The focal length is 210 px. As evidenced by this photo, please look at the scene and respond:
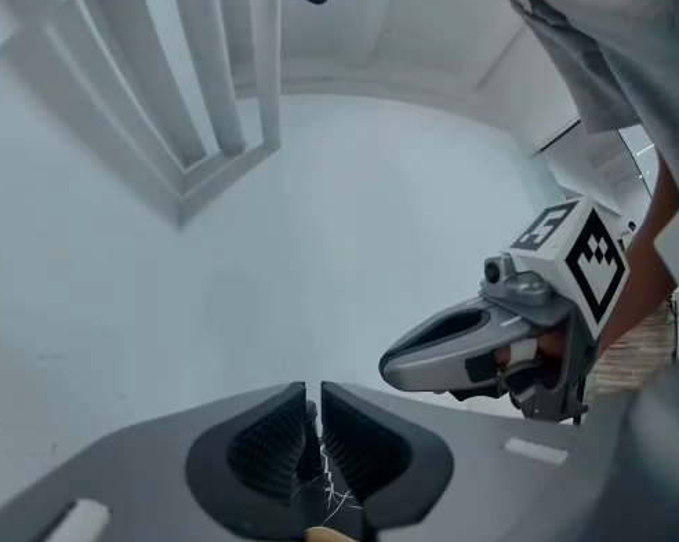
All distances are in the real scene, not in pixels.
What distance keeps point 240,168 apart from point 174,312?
0.730m

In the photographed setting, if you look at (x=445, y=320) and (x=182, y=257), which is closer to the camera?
(x=445, y=320)

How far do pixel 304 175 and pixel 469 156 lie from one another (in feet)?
3.586

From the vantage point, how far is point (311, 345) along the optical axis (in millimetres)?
818

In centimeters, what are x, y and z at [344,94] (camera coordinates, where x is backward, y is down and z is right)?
(-110.0, -110.7, 6.3)

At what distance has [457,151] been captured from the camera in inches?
46.32

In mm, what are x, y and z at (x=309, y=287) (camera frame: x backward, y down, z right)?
(-855, 69, -123)

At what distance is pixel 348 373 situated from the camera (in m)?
0.833

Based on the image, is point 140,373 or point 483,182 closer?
point 140,373

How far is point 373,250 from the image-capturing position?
938mm

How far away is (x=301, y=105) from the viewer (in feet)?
3.344

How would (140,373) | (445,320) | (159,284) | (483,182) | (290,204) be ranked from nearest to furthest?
1. (445,320)
2. (140,373)
3. (159,284)
4. (290,204)
5. (483,182)

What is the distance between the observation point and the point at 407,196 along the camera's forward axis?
3.365 feet

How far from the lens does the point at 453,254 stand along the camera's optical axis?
40.11 inches

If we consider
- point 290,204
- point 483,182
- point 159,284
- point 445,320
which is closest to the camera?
point 445,320

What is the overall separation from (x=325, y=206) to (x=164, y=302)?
0.789 m

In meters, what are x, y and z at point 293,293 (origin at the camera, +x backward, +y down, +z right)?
(-0.837, 0.091, -0.190)

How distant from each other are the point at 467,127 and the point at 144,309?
2.110 m

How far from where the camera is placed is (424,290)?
957mm

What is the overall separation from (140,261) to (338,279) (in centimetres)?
75.5

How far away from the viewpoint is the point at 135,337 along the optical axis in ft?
1.404

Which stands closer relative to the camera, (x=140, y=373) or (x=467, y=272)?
(x=140, y=373)

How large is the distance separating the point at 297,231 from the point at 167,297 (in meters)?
0.609
